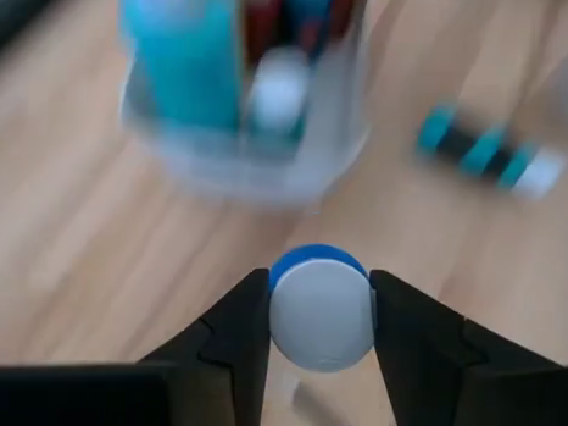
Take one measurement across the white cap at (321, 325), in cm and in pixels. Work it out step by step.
True span ≈ 2.7 cm
Edge pixels: (321, 259), (321, 370)
Span in pixels = 370 − 259 = 111 px
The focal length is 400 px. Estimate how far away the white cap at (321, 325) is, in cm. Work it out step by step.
Distance from the camera = focal length × true span ÷ span in pixels = 400 × 2.7 ÷ 111 = 9.7 cm
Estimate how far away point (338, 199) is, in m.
0.29
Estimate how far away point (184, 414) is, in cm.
4.3
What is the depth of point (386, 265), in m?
0.28
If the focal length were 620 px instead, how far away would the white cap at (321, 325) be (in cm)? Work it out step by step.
Distance from the camera = focal length × true span ÷ span in pixels = 620 × 2.7 ÷ 111 = 15.1 cm
